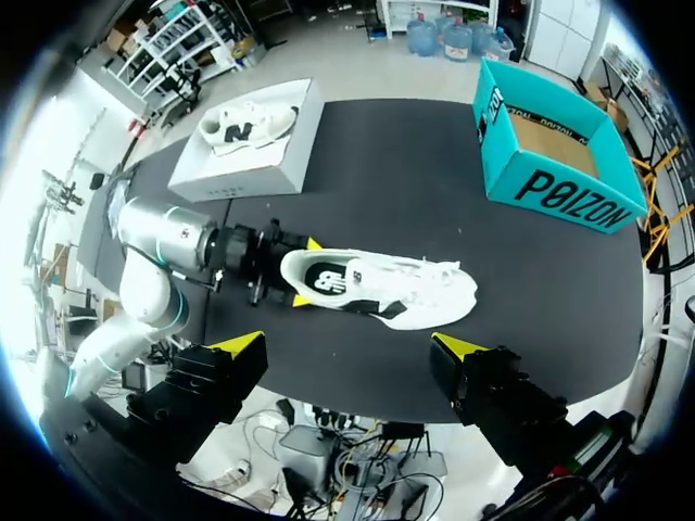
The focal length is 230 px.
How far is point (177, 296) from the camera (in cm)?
32.7
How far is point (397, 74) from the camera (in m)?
1.547
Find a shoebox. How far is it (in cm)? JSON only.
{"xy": [272, 168], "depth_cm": 37.7}
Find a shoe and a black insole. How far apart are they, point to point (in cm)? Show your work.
Shoe: at (411, 293), depth ~ 29.0 cm
Black insole: at (324, 277), depth ~ 36.7 cm
Difference across the image ~ 12.2 cm
Depth difference = 36.7 - 29.0 = 7.7 cm
Distance = sqrt(difference across the image**2 + depth difference**2) = sqrt(12.2**2 + 7.7**2) = 14.4 cm
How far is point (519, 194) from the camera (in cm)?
32.1
